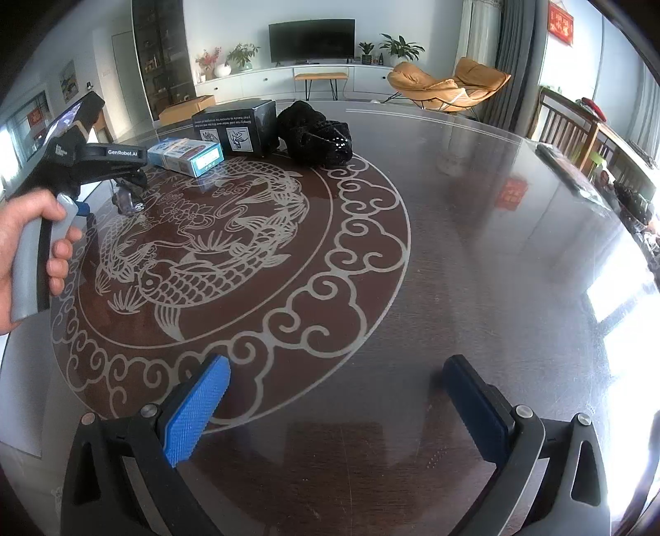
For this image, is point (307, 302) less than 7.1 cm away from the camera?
no
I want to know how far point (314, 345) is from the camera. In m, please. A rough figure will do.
0.12 m
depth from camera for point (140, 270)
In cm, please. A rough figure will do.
15 cm
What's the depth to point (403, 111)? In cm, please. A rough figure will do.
36 cm
